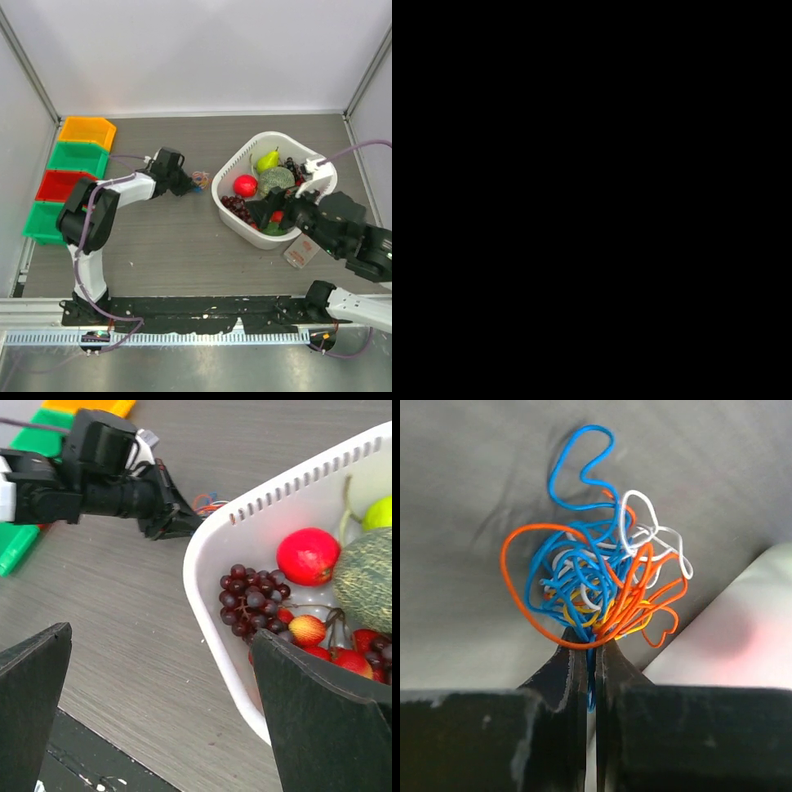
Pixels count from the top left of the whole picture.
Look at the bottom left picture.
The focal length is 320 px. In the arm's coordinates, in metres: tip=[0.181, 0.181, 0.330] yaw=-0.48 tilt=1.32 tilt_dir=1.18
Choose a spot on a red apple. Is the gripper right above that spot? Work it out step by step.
Red apple: pixel (310, 555)
Where the gripper would land: (225, 689)
Offset right in the picture ≈ 0.106 m
Offset up in the picture ≈ 0.165 m
Picture right, in the arm's axes = (cos(yaw), sin(yaw)) = (cos(-0.48), sin(-0.48)) = (0.887, -0.462)
Picture up, in the arm's axes = (-sin(yaw), cos(yaw)) = (0.462, 0.887)
Move = offset right * picture right + offset up * picture up = 0.106 * (0.887, -0.462) + 0.165 * (0.462, 0.887) = (0.170, 0.097) m
Goal = tip + move = (0.181, 0.181) + (0.170, 0.097) = (0.351, 0.278) m
Distance to move = sqrt(0.170^2 + 0.097^2) = 0.196 m
Lined up (within 0.02 m)? 0.196 >= 0.02, so no
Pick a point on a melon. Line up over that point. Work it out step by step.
Melon: pixel (380, 579)
Where the gripper would land: (225, 689)
Offset right in the picture ≈ 0.159 m
Offset up in the picture ≈ 0.103 m
Picture right, in the arm's axes = (cos(yaw), sin(yaw)) = (cos(-0.48), sin(-0.48)) = (0.887, -0.462)
Picture up, in the arm's axes = (-sin(yaw), cos(yaw)) = (0.462, 0.887)
Move = offset right * picture right + offset up * picture up = 0.159 * (0.887, -0.462) + 0.103 * (0.462, 0.887) = (0.189, 0.018) m
Goal = tip + move = (0.181, 0.181) + (0.189, 0.018) = (0.370, 0.199) m
Distance to move = sqrt(0.189^2 + 0.018^2) = 0.190 m
Lined up before the move (within 0.02 m)? 0.190 >= 0.02, so no
